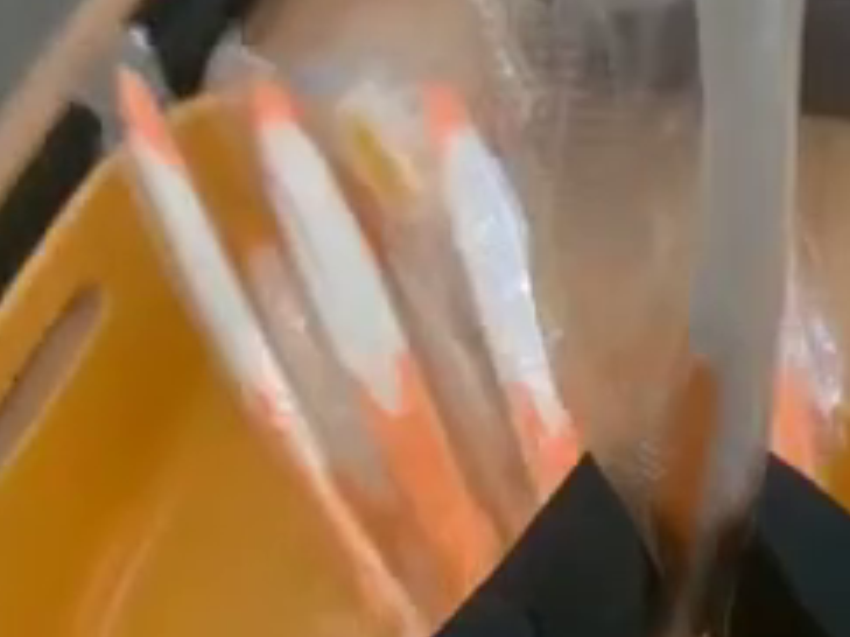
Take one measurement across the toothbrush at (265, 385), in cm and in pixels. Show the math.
Physical span ≈ 11.7 cm
Edges: (115, 89), (381, 613)
Apparent span = √((381 - 115)² + (613 - 89)²) = 588 px
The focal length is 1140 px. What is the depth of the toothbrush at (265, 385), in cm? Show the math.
Depth = focal length · physical span / apparent span = 1140 · 11.7 / 588 = 22.7 cm
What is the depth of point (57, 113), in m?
0.296
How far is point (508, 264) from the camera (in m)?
0.218
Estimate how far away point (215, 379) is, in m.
0.270
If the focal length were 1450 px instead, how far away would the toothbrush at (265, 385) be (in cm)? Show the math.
Depth = focal length · physical span / apparent span = 1450 · 11.7 / 588 = 28.9 cm
